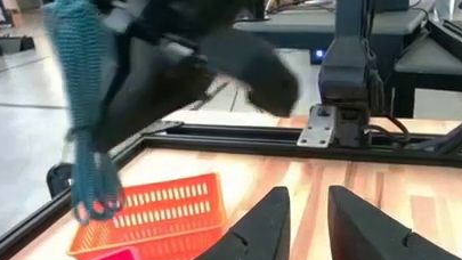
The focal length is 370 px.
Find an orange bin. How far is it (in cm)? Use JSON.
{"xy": [169, 222], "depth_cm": 45.5}
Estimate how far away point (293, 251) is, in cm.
41.6
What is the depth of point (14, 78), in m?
4.916
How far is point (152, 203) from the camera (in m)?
0.454
